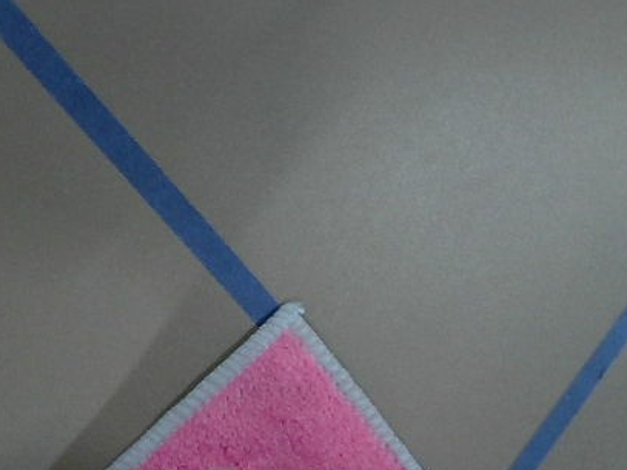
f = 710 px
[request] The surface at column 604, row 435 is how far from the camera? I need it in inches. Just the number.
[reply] 11.7
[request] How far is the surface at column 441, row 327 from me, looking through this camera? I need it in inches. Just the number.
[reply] 10.5
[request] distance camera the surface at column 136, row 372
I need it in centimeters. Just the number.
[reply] 22.1
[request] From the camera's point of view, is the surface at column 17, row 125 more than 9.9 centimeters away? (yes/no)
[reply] yes
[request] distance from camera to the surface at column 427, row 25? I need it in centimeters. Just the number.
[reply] 26.1
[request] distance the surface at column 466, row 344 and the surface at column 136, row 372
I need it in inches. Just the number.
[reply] 4.8
